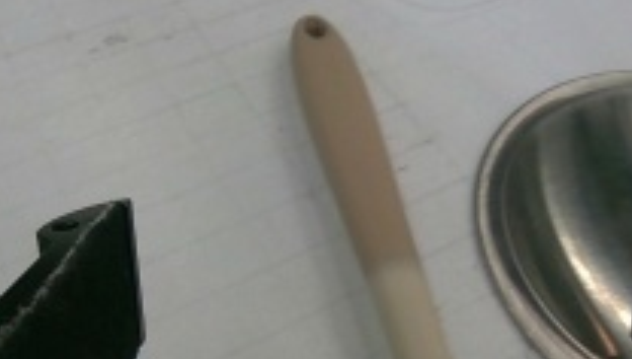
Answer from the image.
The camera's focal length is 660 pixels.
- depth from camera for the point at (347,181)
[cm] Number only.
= 20.7
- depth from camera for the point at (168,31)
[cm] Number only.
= 26.7
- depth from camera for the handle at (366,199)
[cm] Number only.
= 20.3
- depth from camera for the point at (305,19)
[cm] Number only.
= 25.5
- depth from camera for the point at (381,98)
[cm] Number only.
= 24.2
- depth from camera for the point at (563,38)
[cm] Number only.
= 26.6
